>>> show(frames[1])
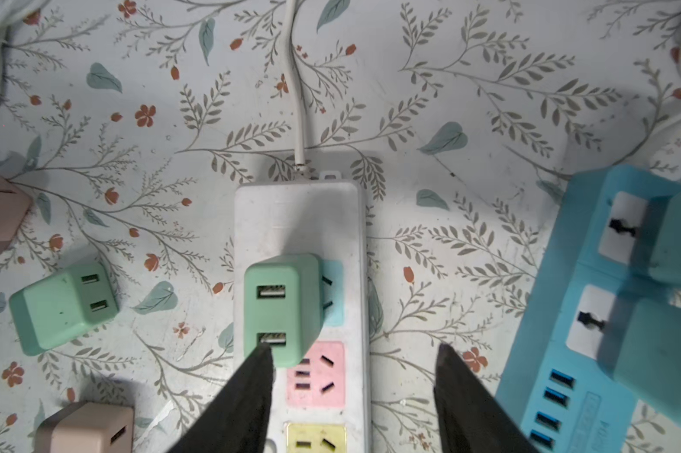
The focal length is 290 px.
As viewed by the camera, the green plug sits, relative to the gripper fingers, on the left.
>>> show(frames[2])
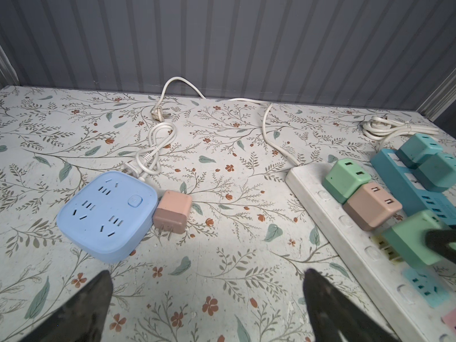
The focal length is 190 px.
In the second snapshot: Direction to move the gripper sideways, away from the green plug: left.
